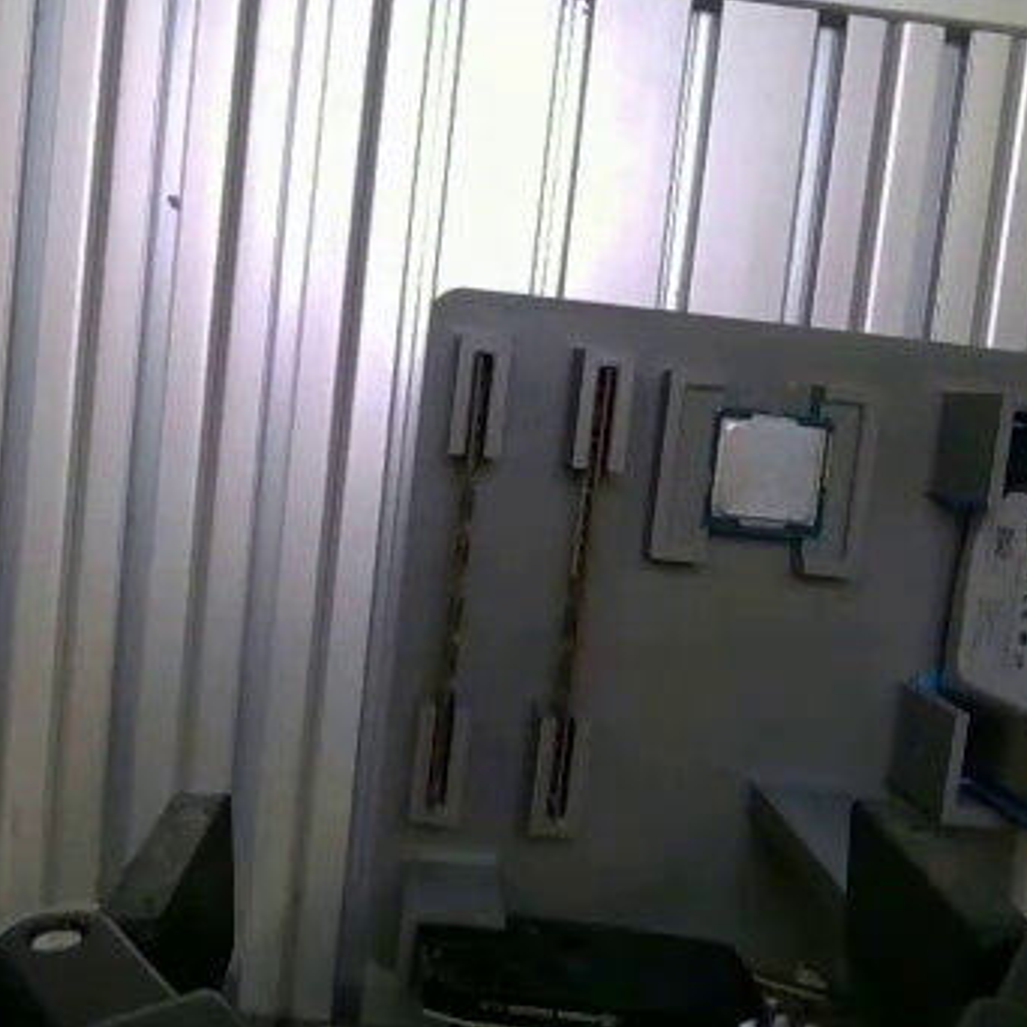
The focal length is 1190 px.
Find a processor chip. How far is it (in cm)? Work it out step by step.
Position in the image: (770, 475)
Edge pixels: (762, 529), (774, 415)
Size in the image = sqrt((774 - 762)^2 + (529 - 415)^2) = 115 px
Actual size ≈ 3.4 cm
Depth = focal length * actual size / size in the image = 1190 * 3.4 / 115 = 35.2 cm
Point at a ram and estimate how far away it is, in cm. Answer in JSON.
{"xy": [575, 584], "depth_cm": 35.8}
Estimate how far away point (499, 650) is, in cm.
36.4
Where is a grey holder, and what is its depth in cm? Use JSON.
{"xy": [689, 662], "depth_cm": 36.6}
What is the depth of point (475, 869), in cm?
36.9
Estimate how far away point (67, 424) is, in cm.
36.2
